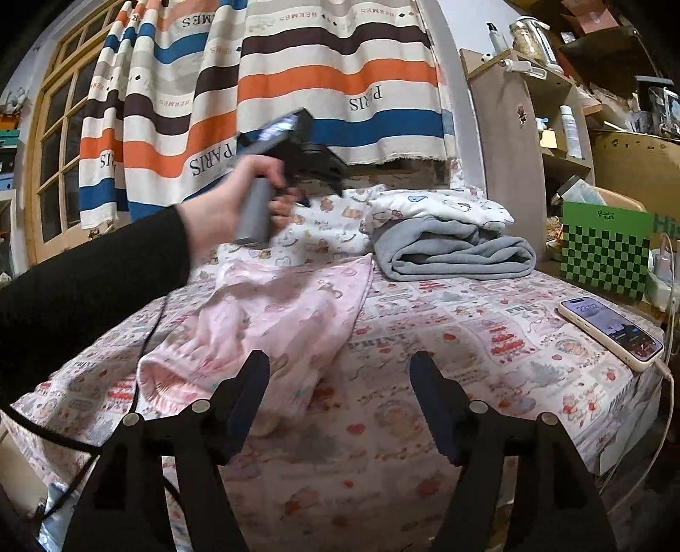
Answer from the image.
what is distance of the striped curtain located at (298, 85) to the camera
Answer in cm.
41.5
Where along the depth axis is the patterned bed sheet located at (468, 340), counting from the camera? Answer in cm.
20.4
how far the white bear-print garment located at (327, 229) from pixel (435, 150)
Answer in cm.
30.6
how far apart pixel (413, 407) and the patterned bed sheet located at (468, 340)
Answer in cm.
8.9
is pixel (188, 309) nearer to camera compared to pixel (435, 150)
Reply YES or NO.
YES
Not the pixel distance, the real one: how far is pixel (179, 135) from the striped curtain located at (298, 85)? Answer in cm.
30.7
